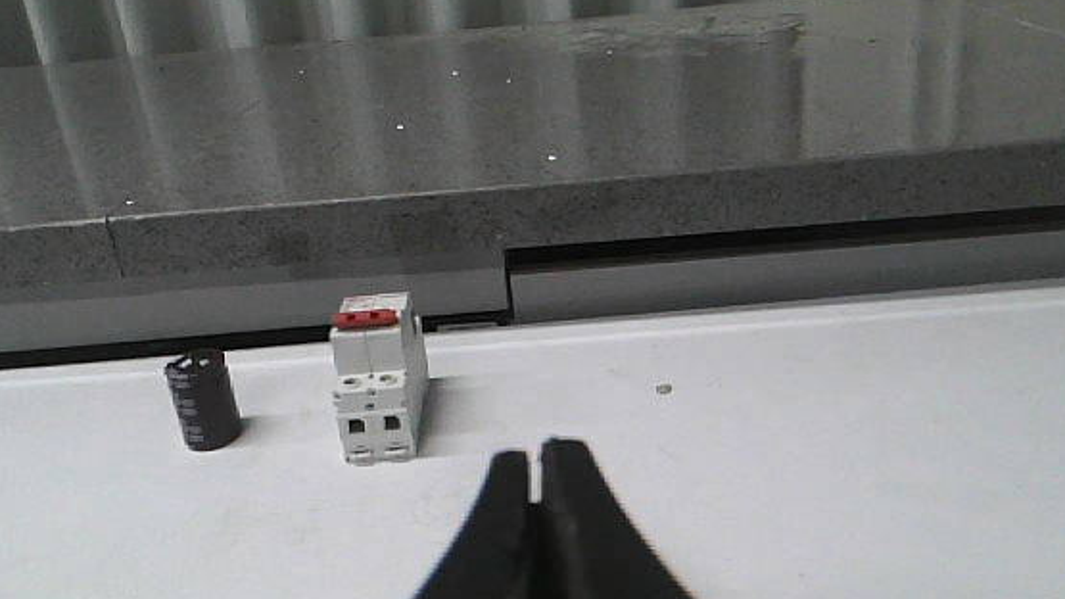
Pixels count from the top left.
### how long the black cylinder seen at 198,377 is?
5.3 centimetres.

